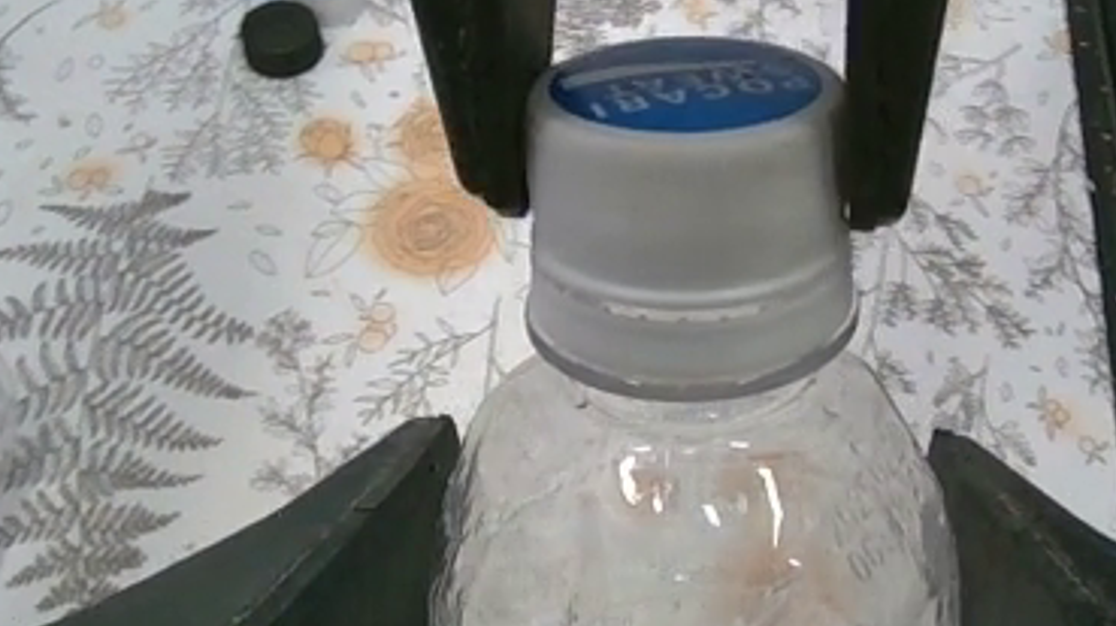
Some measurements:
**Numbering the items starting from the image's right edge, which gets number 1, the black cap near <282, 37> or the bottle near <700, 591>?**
the bottle

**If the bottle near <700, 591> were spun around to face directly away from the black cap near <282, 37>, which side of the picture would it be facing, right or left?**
right

